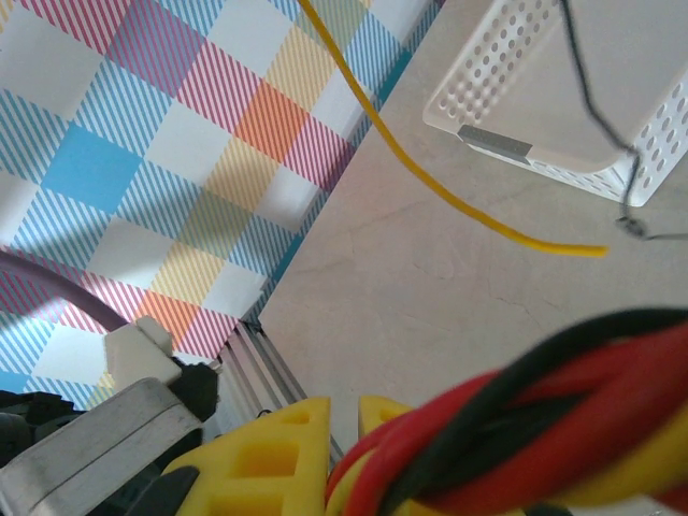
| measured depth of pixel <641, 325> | 2.3 inches |
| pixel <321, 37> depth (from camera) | 23.7 inches |
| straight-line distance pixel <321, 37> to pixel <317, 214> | 10.5 inches |
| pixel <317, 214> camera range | 28.0 inches |
